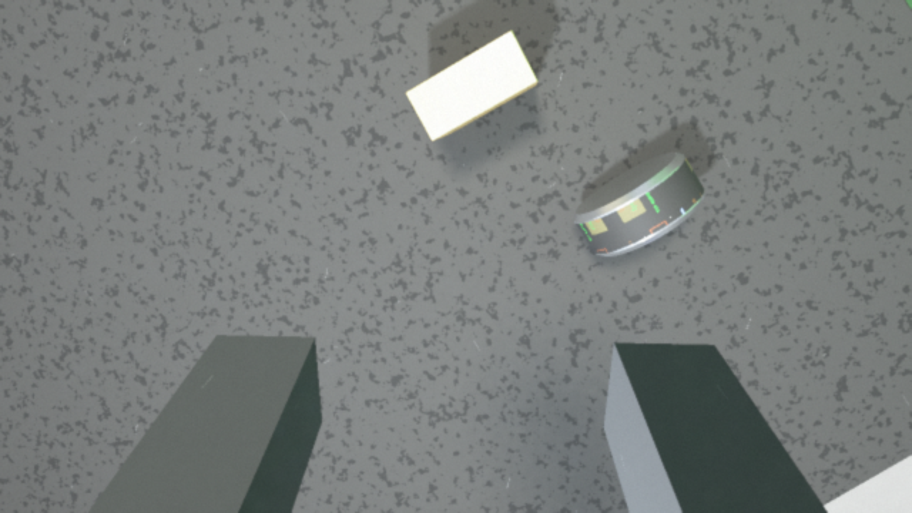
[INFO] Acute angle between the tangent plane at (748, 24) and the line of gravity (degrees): 90
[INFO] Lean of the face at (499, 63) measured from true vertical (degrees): 90
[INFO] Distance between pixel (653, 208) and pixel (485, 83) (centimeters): 13.1
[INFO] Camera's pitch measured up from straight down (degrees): 15
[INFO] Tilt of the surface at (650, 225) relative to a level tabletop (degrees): 3
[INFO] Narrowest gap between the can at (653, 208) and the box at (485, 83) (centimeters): 8.9
